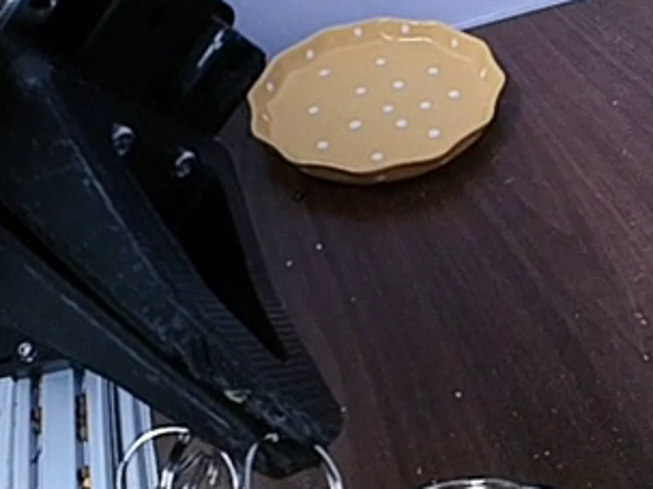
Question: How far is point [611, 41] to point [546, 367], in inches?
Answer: 12.9

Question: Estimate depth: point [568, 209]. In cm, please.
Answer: 45.7

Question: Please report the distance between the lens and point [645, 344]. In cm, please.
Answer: 38.0

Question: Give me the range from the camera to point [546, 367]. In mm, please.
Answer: 383

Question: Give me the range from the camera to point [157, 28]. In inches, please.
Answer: 5.6

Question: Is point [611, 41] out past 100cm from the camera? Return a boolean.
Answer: false

